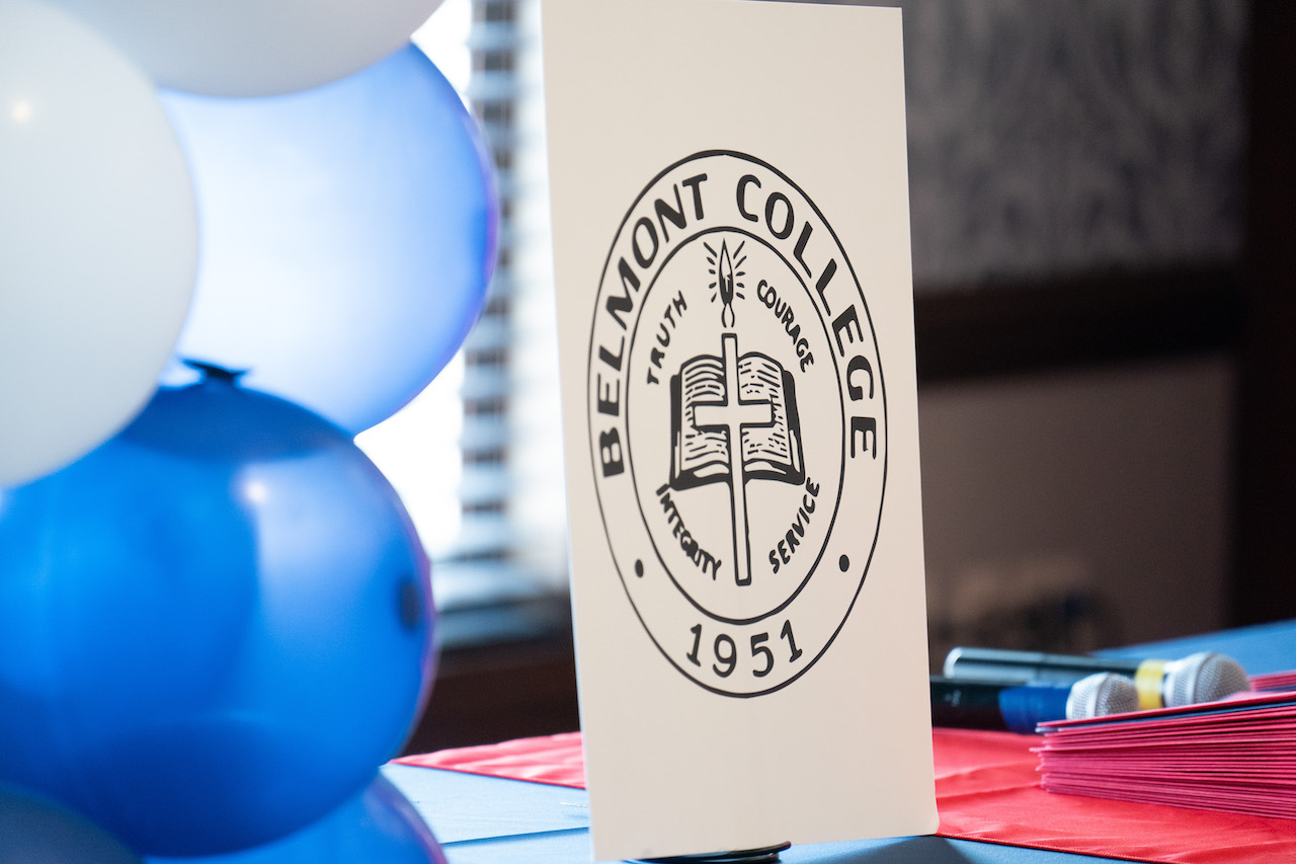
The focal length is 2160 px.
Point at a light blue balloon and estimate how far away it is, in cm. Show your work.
Position in the image: (338, 238)
Edges: (310, 406), (373, 66)
Size in pixels = √((373 - 310)² + (406 - 66)²) = 346 px
Real size ≈ 20.0 cm
Distance = focal length · real size / size in pixels = 2160 · 20.0 / 346 = 124.9 cm
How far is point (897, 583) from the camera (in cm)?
112.4
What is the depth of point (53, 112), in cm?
104.9
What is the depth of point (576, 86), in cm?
104.4
